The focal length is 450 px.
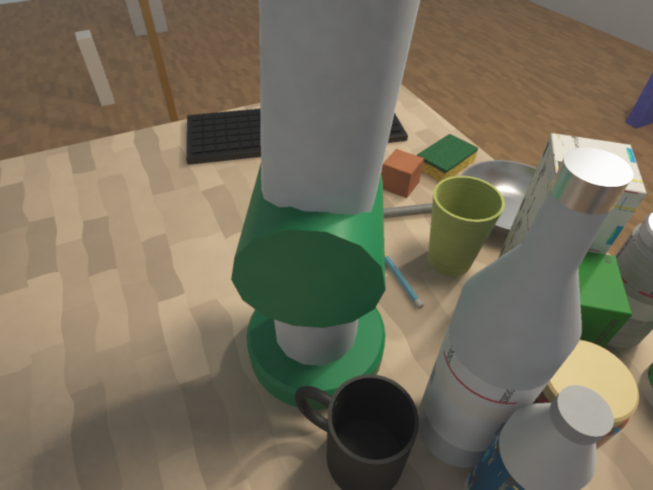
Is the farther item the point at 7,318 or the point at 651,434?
the point at 7,318

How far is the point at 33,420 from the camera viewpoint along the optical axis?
0.43 m

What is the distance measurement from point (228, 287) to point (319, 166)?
1.031 ft

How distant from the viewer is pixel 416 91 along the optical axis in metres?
2.73

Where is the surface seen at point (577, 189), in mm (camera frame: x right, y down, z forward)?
(116, -25, 209)

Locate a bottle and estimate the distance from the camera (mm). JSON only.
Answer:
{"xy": [546, 445], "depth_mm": 273}

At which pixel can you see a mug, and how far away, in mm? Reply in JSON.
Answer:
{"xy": [365, 430], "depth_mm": 421}

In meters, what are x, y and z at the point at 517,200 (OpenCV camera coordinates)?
(0.275, -0.064, 0.650)

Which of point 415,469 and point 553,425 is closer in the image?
point 553,425

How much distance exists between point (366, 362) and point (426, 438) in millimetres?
85

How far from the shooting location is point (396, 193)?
2.168 ft

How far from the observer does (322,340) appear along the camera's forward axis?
1.312 feet

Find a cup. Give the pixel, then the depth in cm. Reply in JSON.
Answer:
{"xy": [457, 232], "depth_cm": 49.2}

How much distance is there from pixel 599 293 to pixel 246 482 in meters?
0.34

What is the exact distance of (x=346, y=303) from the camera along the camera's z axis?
0.33 m

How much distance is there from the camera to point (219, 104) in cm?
260.3

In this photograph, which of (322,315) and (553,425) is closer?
(553,425)

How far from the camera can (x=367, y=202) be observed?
30.5cm

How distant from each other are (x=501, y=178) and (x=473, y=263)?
169 mm

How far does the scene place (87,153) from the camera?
72.6 cm
